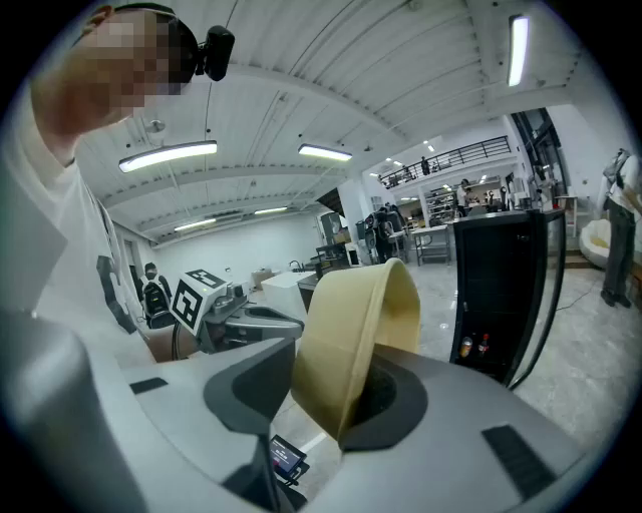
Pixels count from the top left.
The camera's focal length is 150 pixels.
**Which is closest to the camera between point (280, 389) and point (271, 333)?**
Point (280, 389).

**Find the distance between the container at (351, 341) and the camera.**
74 millimeters.

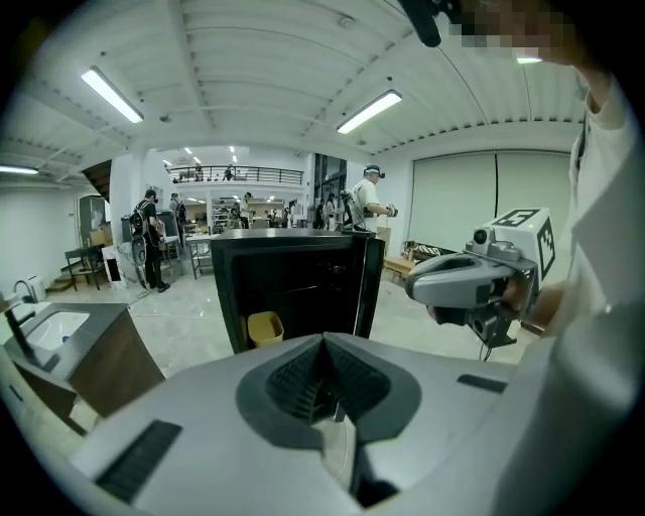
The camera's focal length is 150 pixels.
**Which is closest to the camera between point (400, 250) and the yellow container at (265, 326)?**
The yellow container at (265, 326).

**Find the distance between point (442, 151) and the camera.**
2048 millimeters.

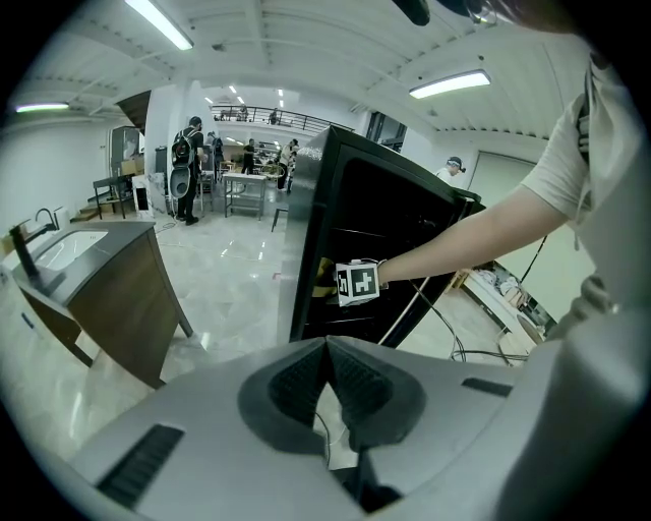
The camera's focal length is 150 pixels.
**Which is closest to the camera between the fridge at (356, 224) and point (417, 307)?**
The fridge at (356, 224).

**Find the distance between point (205, 270) and the camera.**
1329 millimeters.

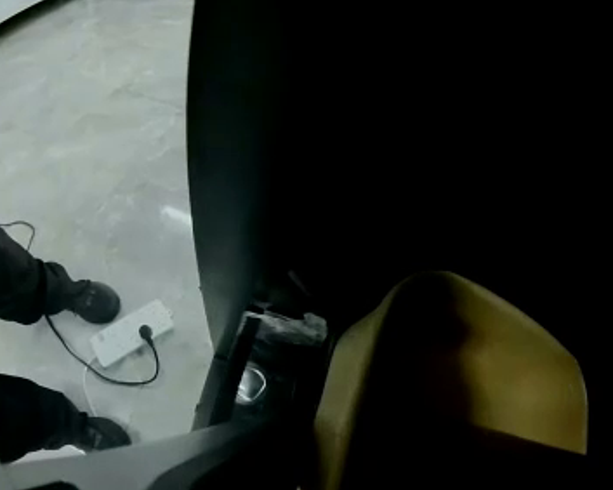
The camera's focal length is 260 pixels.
**Which is closest to the camera between point (165, 332) and point (176, 138)?**
Point (165, 332).

**Find the distance between point (110, 204) and the camera.**
803 millimeters.

